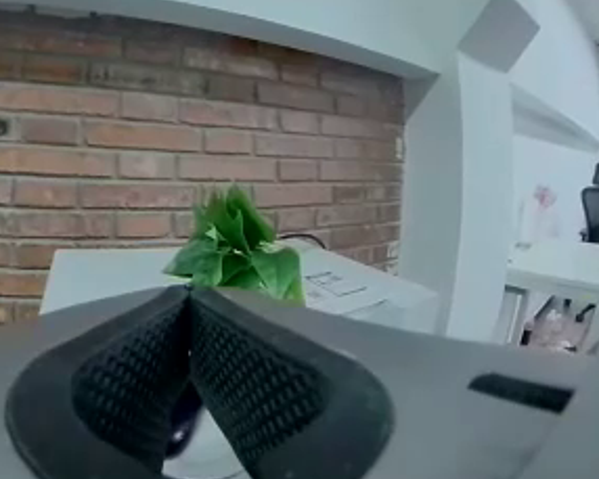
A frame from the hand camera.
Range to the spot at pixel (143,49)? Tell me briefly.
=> I'd say 46.7 cm.
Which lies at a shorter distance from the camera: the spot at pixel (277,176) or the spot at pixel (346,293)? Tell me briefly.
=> the spot at pixel (346,293)
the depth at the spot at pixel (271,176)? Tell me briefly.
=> 71.1 cm.
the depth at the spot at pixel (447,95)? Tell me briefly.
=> I'd estimate 85.4 cm.
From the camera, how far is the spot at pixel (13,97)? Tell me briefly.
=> It's about 34.8 cm away.
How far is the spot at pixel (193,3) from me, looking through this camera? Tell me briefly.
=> Around 39.1 cm.
